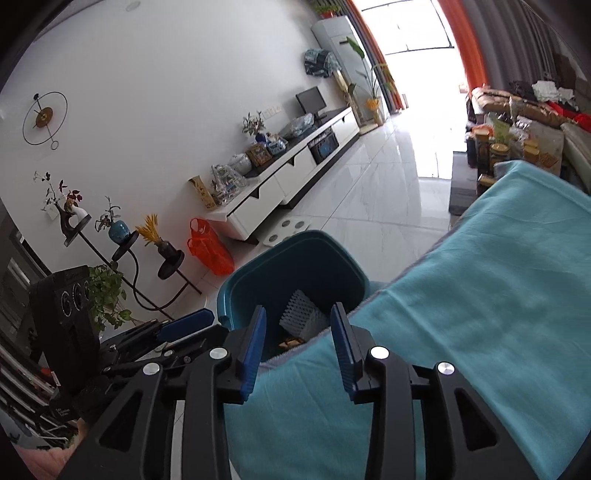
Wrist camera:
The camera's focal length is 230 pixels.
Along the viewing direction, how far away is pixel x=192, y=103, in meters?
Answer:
Roughly 1.393 meters.
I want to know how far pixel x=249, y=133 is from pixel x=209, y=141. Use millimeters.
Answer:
Roughly 402 millimeters.
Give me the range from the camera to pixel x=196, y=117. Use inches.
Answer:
Roughly 57.3 inches.
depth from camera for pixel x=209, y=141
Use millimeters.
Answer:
Roughly 1598 millimeters.
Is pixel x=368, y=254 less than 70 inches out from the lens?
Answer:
Yes.
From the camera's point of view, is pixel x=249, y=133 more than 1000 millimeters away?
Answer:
Yes.
